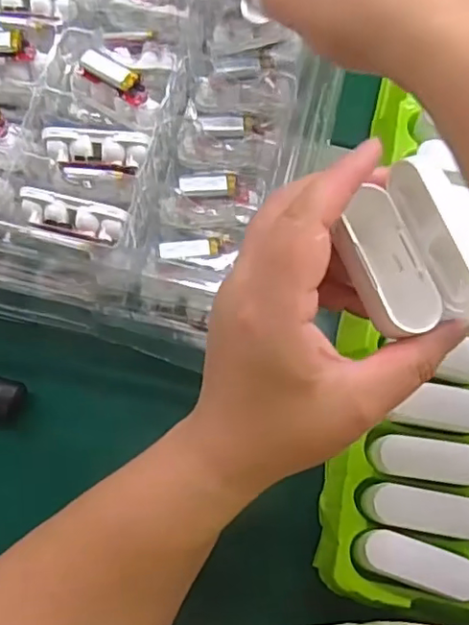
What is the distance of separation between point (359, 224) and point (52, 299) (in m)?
0.191

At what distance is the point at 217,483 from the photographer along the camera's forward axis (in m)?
0.255

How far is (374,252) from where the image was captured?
0.904 feet

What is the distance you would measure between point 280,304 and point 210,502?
10.0 centimetres

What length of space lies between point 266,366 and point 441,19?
162 mm

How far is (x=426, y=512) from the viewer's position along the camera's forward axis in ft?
1.053

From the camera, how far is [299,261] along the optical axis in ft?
0.745

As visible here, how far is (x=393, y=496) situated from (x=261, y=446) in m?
0.124

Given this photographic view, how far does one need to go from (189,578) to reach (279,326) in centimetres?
15.9

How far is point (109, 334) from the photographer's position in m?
0.381

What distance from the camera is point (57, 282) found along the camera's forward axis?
1.155 ft

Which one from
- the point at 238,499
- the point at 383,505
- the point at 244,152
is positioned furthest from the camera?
the point at 244,152

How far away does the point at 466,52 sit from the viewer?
10.25 inches

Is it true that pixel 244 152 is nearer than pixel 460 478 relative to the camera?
No

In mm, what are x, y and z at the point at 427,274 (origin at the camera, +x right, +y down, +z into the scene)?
(79, -14, 249)

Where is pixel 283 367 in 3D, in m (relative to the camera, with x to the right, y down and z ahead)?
(0.019, 0.022, 0.228)

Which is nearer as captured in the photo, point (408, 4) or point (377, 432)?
point (408, 4)

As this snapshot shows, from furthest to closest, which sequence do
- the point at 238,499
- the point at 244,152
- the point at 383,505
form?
the point at 244,152 → the point at 383,505 → the point at 238,499

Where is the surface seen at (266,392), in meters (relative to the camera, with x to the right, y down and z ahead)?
(0.012, 0.032, 0.229)

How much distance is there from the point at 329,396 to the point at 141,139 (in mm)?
197

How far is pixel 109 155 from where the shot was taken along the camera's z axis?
0.346m

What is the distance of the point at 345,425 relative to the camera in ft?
0.771

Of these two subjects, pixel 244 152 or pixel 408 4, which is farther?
pixel 244 152
